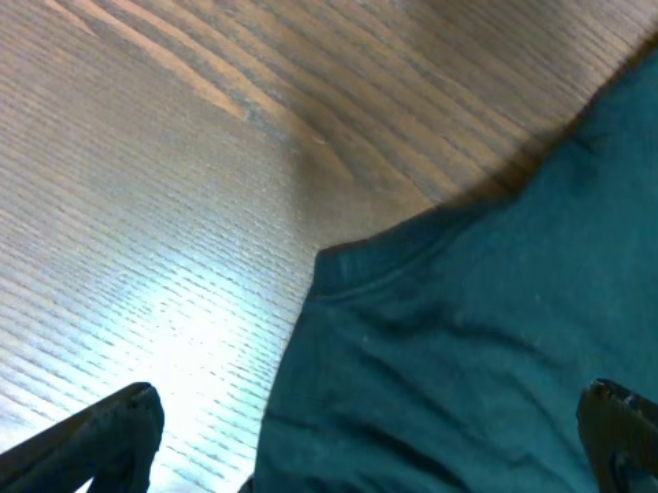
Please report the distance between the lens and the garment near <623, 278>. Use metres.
0.255 m

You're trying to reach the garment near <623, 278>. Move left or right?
Right

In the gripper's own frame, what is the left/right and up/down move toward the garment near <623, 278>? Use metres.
0.145 m right, 0.056 m down

